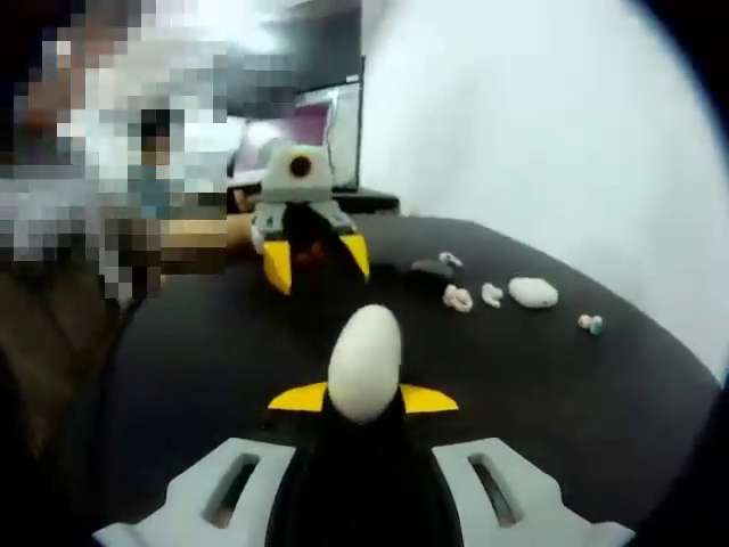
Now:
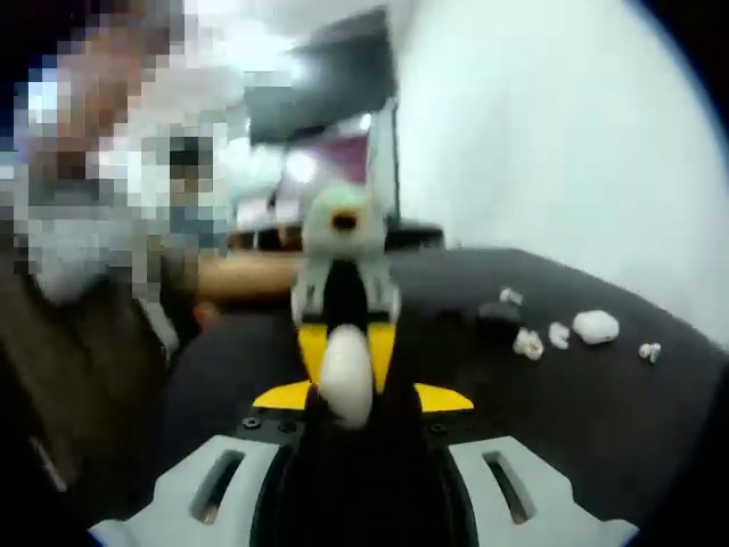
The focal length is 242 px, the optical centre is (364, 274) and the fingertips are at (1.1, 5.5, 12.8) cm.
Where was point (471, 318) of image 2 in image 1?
[403, 271]
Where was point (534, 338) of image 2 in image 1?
[463, 293]
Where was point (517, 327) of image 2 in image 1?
[447, 282]
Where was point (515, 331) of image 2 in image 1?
[444, 284]
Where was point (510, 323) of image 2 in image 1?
[441, 278]
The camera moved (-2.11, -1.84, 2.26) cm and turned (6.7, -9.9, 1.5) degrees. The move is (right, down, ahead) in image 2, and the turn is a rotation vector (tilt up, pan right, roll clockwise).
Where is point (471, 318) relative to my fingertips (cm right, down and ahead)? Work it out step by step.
Match in image 1: (403, 271)
Lens distortion: too large to triangulate
Estimated depth: about 24.3 cm
Right of the camera: about 11.6 cm
Down from the camera: about 4.8 cm
From the fingertips = (right, down, depth) - fingertips = (11.6, 4.8, 24.3) - (1.1, 5.5, 12.8) = (10.5, -0.7, 11.5) cm
If I closed now, would that point be between the fingertips? no
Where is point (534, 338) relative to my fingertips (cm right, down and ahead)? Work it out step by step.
Match in image 1: (463, 293)
Lens distortion: too large to triangulate
Estimated depth: about 17.0 cm
Right of the camera: about 15.1 cm
Down from the camera: about 5.6 cm
From the fingertips = (right, down, depth) - fingertips = (15.1, 5.6, 17.0) - (1.1, 5.5, 12.8) = (14.0, 0.1, 4.2) cm
If I closed now, would that point be between the fingertips? no
